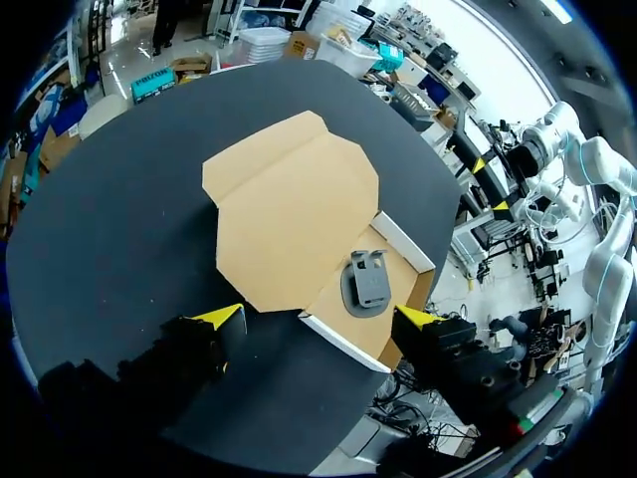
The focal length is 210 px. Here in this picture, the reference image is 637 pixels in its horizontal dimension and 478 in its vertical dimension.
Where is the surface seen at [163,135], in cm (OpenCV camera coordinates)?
(-26.3, -16.5, 25.1)

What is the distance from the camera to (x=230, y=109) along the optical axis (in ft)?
1.063

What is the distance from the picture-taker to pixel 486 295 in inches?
71.76

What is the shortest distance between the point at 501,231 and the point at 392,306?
6.142 feet

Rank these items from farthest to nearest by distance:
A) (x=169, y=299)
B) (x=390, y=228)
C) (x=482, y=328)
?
(x=482, y=328) → (x=390, y=228) → (x=169, y=299)

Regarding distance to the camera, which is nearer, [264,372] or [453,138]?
[264,372]

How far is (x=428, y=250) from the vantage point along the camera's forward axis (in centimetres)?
38.9

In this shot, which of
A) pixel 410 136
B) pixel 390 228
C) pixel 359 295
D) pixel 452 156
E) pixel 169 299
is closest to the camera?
pixel 169 299

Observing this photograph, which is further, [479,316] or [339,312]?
[479,316]

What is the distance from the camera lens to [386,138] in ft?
1.577

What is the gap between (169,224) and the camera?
21.9 centimetres

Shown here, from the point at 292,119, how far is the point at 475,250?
1.905 metres

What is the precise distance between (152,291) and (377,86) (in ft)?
4.964

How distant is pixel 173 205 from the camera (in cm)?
22.8

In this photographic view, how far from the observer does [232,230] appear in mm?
178

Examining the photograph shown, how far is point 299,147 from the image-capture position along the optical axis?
23.5cm

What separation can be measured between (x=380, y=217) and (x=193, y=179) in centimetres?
28.6

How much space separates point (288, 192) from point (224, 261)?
0.099 m

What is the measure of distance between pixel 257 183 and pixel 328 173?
3.82 inches

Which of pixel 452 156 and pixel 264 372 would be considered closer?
pixel 264 372

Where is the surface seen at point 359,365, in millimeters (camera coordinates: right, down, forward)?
(55, 184, 248)

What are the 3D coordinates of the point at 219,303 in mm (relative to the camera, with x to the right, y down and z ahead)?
(-117, 80, 214)

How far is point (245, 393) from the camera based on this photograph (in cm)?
18.1
